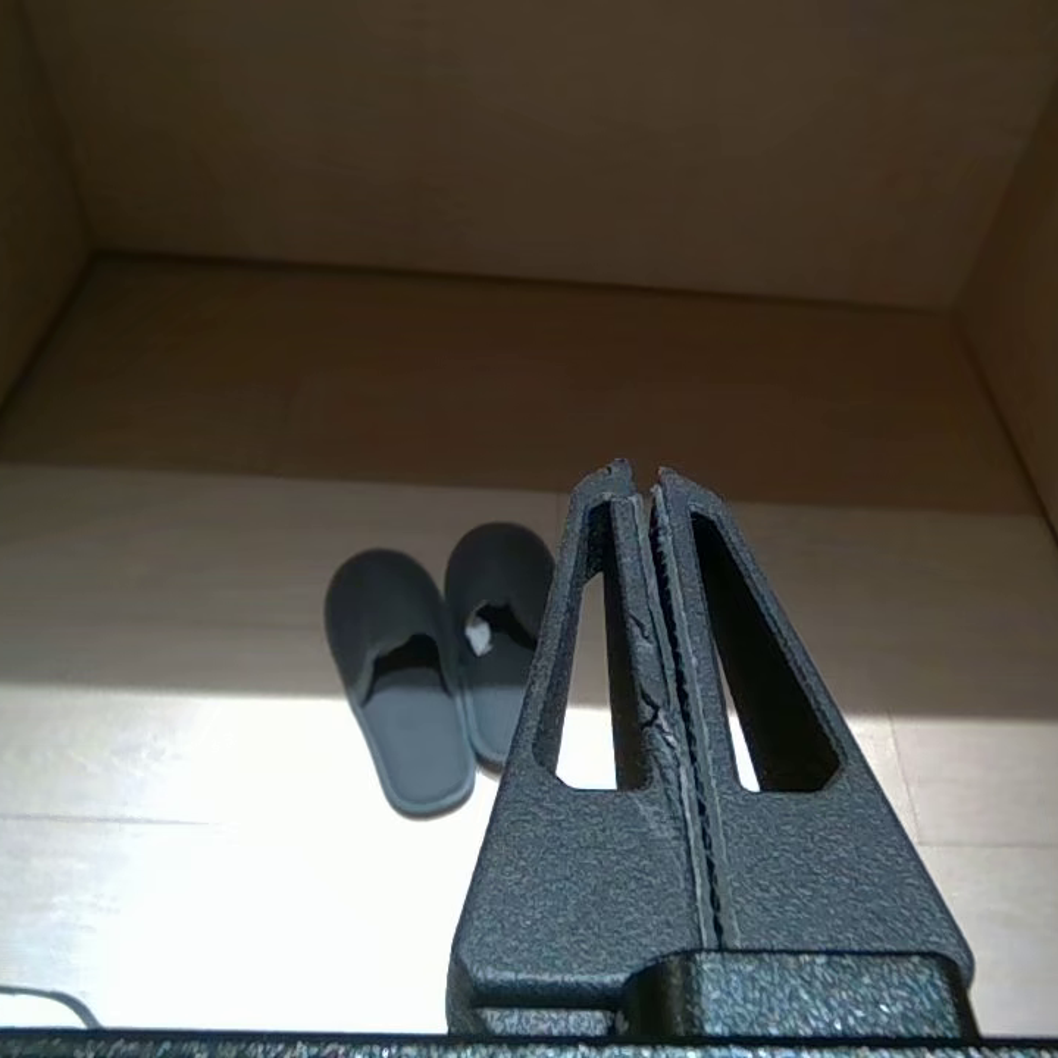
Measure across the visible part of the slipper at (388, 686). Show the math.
Physical span ≈ 9.3 cm
Edges: (350, 701), (451, 664)
Span in pixels = √((451 − 350)² + (701 − 664)²) = 108 px
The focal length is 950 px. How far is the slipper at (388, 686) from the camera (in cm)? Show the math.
Distance from the camera = focal length × physical span ÷ span in pixels = 950 × 9.3 ÷ 108 = 81.8 cm
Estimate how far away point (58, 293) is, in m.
1.156
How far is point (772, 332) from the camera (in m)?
1.260
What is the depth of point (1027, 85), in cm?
109.4
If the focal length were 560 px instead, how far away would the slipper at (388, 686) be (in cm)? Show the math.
Distance from the camera = focal length × physical span ÷ span in pixels = 560 × 9.3 ÷ 108 = 48.2 cm
